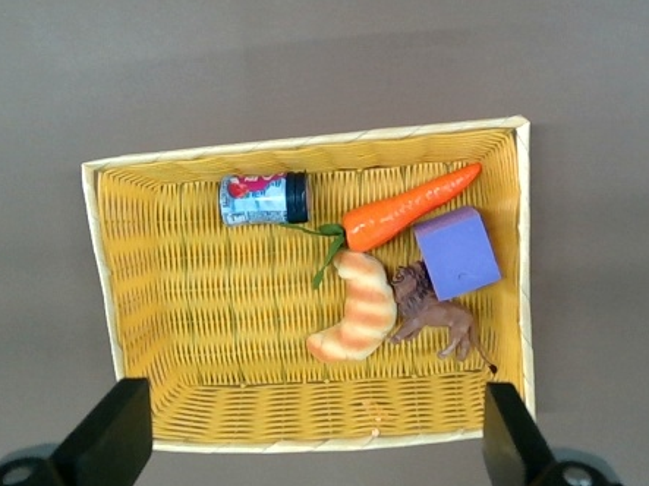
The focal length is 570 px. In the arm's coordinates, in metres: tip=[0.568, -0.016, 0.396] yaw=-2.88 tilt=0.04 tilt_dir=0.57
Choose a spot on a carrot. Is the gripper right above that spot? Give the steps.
Carrot: pixel (368, 226)
Going straight down, the gripper lands at: (362, 197)
Offset right in the picture ≈ 0.006 m
Offset up in the picture ≈ -0.021 m
Picture right, in the arm's axes = (cos(yaw), sin(yaw)) = (cos(-2.88), sin(-2.88)) = (-0.966, -0.259)
Picture up, in the arm's axes = (-sin(yaw), cos(yaw)) = (0.259, -0.966)
Move = offset right × picture right + offset up × picture up = 0.006 × (-0.966, -0.259) + (-0.021) × (0.259, -0.966) = (-0.011, 0.019) m
Target = tip + move = (0.568, -0.016) + (-0.011, 0.019) = (0.557, 0.003) m
Distance to move = √((-0.011)² + 0.019²) = 0.022 m
Lined up (within 0.02 m)? 0.022 ≥ 0.02, so no
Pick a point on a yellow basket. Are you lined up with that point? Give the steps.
Yellow basket: pixel (213, 303)
Going straight down, the gripper lands at: (362, 197)
Offset right in the picture ≈ -0.153 m
Offset up in the picture ≈ -0.107 m
Picture right, in the arm's axes = (cos(yaw), sin(yaw)) = (cos(-2.88), sin(-2.88)) = (-0.966, -0.259)
Picture up, in the arm's axes = (-sin(yaw), cos(yaw)) = (0.259, -0.966)
Move = offset right × picture right + offset up × picture up = -0.153 × (-0.966, -0.259) + (-0.107) × (0.259, -0.966) = (0.120, 0.143) m
Target = tip + move = (0.568, -0.016) + (0.120, 0.143) = (0.688, 0.127) m
Distance to move = √(0.120² + 0.143²) = 0.187 m
Lined up (within 0.02 m)? 0.187 ≥ 0.02, so no
